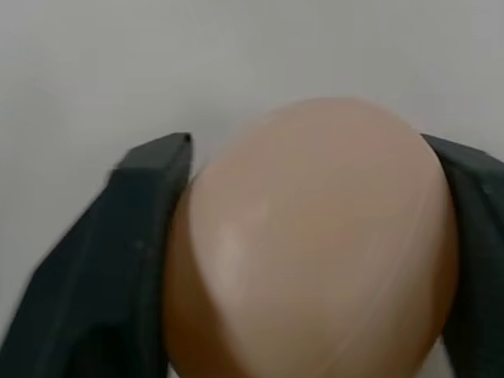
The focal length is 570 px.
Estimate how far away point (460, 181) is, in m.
0.077
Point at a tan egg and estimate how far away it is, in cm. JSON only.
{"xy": [311, 284], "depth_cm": 6.5}
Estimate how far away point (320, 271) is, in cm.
6.6
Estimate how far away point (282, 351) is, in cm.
6.4
